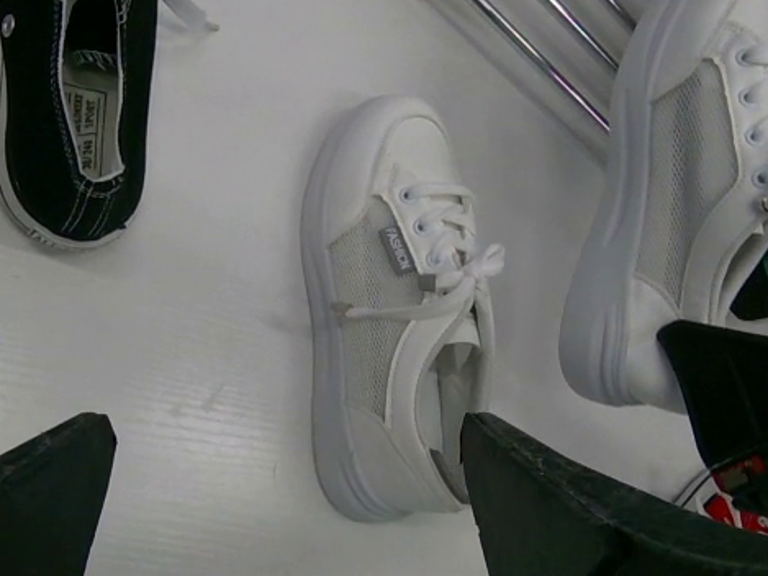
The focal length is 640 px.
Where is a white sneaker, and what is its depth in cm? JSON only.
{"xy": [395, 262], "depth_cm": 32.3}
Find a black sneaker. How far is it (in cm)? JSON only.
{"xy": [67, 22], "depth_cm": 27.1}
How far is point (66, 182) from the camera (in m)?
0.238
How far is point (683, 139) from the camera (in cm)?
30.5
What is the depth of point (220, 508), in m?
0.319
